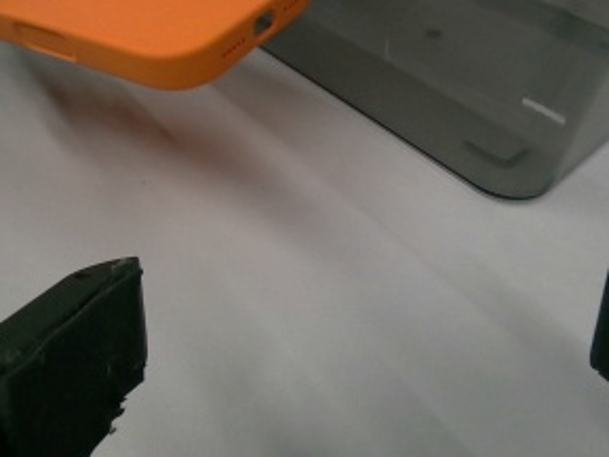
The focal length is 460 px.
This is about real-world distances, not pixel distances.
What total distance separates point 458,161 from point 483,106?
0.05 metres

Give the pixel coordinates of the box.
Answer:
(517, 81)

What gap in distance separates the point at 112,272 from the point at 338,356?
8.7 centimetres

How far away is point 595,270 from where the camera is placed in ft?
0.52

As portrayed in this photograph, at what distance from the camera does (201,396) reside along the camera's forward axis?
13.7 centimetres

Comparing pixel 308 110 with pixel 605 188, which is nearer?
pixel 605 188

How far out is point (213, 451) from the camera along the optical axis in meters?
0.13

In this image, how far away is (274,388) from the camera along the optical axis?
137 mm

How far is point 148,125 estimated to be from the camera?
0.22 metres

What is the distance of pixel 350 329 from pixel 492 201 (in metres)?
0.08

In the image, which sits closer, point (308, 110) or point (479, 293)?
point (479, 293)

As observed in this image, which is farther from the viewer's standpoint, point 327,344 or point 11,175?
point 11,175

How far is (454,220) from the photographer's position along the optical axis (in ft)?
0.58

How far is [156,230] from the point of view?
180 mm

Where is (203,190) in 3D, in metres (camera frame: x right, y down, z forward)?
(-0.042, -0.016, 0.193)

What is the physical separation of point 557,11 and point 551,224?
0.253 feet

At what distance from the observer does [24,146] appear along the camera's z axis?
219mm

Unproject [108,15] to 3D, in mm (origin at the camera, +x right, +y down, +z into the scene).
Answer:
(-56, -61, 135)
